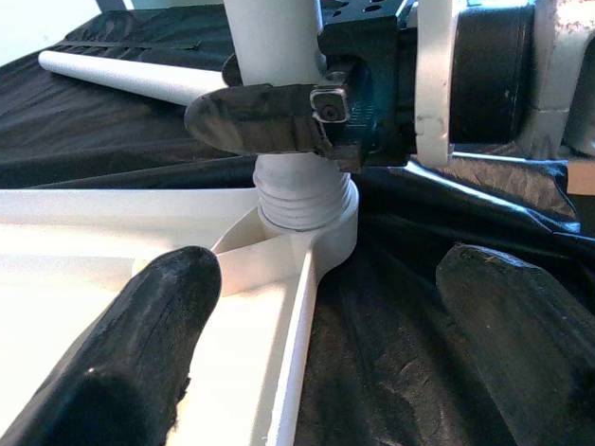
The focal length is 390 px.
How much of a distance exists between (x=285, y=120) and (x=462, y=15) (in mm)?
57

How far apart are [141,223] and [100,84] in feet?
0.750

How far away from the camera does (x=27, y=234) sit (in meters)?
0.226

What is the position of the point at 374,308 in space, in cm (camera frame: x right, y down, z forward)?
(3.7, 4.0, 18.2)

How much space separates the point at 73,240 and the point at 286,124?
0.533 ft

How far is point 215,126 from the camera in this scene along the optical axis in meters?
0.131

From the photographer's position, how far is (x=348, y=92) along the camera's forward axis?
111 mm

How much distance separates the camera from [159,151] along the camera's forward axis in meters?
0.278

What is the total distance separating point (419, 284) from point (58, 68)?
1.370 feet

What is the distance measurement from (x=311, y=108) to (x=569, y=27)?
6.7 centimetres

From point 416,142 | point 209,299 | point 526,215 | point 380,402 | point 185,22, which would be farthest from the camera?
point 185,22

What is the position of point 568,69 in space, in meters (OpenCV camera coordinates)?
(0.069, -0.039, 0.096)

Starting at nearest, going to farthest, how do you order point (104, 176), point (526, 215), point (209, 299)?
point (209, 299) < point (526, 215) < point (104, 176)

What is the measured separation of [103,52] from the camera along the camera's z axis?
454 mm

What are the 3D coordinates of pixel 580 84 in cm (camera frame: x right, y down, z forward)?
(7.5, -3.7, 10.1)

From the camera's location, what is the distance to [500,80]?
4.06 inches

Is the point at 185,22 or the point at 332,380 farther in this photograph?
the point at 185,22

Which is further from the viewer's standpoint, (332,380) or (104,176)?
(104,176)

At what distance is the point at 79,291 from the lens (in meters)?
0.196

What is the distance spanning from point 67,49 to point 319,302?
49.7 cm

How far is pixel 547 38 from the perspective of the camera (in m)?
0.095

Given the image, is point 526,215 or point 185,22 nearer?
point 526,215

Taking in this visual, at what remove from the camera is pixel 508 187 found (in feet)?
0.678
